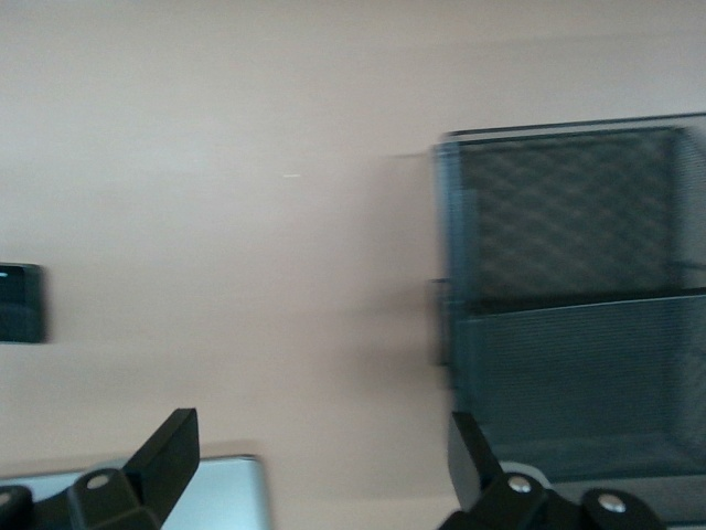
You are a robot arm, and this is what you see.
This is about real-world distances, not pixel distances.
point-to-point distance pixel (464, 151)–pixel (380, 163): 8 cm.
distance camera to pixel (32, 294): 44 cm.
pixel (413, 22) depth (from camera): 41 cm.
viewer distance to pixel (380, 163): 43 cm.
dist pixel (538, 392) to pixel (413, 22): 39 cm.
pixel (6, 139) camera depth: 43 cm.
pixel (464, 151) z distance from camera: 42 cm.
